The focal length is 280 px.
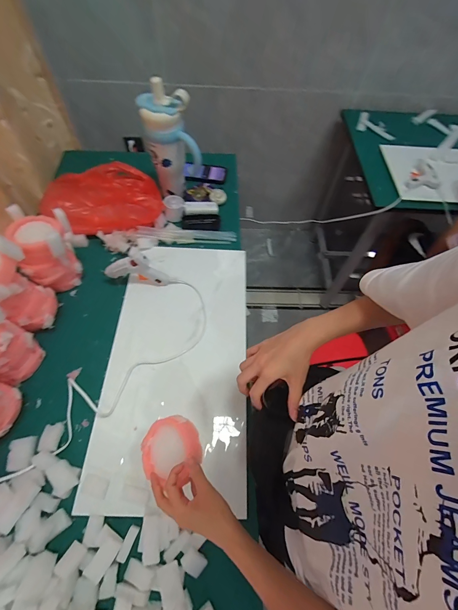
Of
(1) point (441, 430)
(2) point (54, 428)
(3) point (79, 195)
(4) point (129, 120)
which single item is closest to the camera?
(1) point (441, 430)

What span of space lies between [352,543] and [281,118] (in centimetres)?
143.8

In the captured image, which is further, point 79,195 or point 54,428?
point 79,195

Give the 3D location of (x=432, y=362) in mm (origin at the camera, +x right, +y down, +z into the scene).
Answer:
(153, 43, 208)

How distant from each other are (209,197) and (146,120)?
10.18 inches

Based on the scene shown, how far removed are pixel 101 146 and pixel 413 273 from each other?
1.50 m

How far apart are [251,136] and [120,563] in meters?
1.53

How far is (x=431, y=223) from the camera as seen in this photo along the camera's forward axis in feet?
3.71

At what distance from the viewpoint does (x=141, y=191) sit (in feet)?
2.47

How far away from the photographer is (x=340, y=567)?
0.27m

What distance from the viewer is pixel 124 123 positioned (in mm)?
1231

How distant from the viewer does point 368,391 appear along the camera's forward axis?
25.0cm

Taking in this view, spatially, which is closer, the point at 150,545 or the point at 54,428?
the point at 150,545

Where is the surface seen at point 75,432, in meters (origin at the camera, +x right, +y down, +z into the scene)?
(-0.300, 0.249, 0.540)

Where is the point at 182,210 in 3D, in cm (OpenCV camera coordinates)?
(-13.4, -27.0, 79.6)

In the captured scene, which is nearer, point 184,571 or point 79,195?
point 184,571

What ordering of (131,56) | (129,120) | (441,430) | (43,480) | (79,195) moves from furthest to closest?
(129,120), (131,56), (79,195), (43,480), (441,430)

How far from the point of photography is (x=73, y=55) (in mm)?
1009

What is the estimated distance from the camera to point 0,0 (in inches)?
25.20

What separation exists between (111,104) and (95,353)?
1097mm

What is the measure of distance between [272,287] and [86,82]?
123.3 cm

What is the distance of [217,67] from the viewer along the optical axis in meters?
1.04

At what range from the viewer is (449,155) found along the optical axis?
100.9 centimetres
